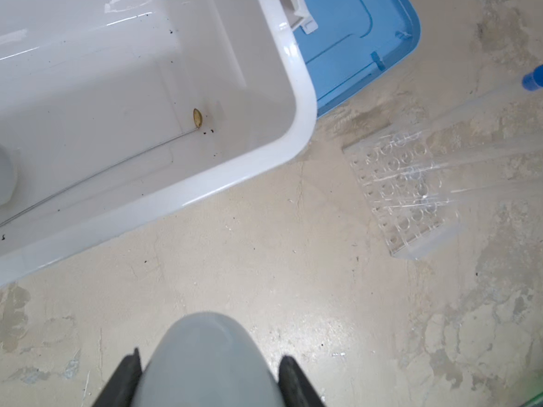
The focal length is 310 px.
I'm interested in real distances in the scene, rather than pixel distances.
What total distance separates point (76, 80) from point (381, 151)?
356 mm

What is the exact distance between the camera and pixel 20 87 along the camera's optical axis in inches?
10.85

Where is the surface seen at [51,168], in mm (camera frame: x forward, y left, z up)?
(281, 223, 34)

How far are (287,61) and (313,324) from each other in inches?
10.77

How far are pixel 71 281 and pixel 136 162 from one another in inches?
5.17

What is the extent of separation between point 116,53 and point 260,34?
0.204 m

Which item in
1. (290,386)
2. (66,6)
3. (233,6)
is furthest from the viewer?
(66,6)

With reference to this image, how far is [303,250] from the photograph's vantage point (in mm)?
368

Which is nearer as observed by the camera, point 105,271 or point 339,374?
point 105,271

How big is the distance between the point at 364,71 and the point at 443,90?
0.374ft

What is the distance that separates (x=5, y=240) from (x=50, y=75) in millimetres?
164

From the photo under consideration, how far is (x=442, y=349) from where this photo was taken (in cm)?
41.5

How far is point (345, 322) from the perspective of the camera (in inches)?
14.88

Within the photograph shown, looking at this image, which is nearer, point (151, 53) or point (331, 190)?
point (151, 53)

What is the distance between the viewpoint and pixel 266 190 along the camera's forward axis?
1.175ft

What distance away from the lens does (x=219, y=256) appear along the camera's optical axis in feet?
1.102

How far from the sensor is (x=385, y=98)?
16.40 inches

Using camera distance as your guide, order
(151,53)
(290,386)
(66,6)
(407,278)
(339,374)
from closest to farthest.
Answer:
(290,386)
(66,6)
(151,53)
(339,374)
(407,278)

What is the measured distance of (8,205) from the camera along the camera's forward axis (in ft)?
0.878

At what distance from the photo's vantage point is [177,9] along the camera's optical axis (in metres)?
0.311

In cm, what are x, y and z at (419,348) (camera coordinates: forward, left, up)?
(40.6, -16.5, -15.6)

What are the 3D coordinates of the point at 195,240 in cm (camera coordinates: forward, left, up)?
(32.9, 8.4, -3.7)

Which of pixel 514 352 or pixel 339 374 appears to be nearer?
pixel 339 374
